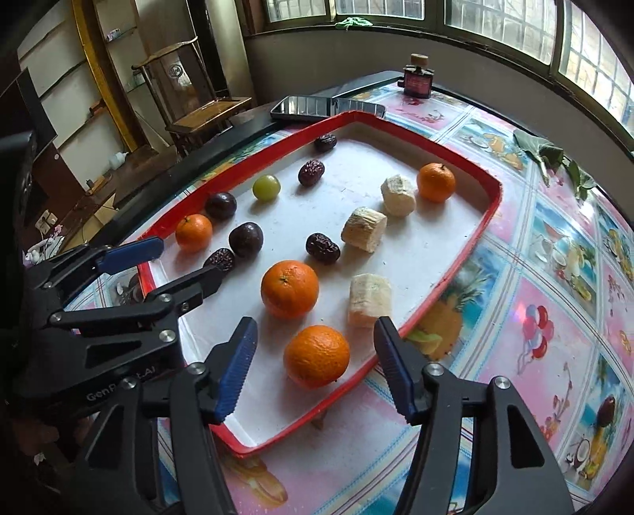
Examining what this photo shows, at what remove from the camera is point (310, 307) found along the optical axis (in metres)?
0.146

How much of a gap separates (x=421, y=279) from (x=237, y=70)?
1.888 metres

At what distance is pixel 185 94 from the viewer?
1090 mm

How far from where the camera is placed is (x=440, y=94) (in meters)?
0.376

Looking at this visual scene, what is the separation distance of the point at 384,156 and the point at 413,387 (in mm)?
243

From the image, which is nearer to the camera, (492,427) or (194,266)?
(492,427)

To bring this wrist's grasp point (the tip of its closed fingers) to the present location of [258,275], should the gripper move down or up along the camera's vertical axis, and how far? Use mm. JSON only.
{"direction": "up", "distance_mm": 26}

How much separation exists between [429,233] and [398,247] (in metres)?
0.033

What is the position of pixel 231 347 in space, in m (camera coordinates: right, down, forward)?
(-0.033, 0.034, 0.088)

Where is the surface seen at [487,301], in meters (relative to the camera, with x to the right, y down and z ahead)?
(0.131, 0.031, 0.149)

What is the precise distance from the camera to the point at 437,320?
0.490 ft

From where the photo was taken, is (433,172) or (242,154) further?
(242,154)

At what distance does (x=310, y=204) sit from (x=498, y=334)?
0.624 ft

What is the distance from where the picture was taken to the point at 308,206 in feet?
0.700

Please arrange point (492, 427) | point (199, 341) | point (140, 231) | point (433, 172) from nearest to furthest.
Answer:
point (492, 427) → point (199, 341) → point (433, 172) → point (140, 231)

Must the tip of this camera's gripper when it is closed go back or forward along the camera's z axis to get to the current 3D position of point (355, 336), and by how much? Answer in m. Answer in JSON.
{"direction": "forward", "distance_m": 0.020}

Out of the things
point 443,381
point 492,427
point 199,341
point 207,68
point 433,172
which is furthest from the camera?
point 207,68

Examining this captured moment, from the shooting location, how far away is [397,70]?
89.4 centimetres

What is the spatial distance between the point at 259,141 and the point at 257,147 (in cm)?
1.6

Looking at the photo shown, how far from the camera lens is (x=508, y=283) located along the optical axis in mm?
154

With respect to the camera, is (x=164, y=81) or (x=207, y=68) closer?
(x=164, y=81)

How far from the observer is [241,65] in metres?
1.287

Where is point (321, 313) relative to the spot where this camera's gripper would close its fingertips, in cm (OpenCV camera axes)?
(0.3, -0.2, 3.1)

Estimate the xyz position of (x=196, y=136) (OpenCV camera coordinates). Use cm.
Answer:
(-61.3, -65.0, 104.4)

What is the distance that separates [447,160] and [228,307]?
0.247m

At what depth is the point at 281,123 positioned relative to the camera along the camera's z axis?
31.7 cm

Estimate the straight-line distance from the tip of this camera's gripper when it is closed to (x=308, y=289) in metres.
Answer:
0.024
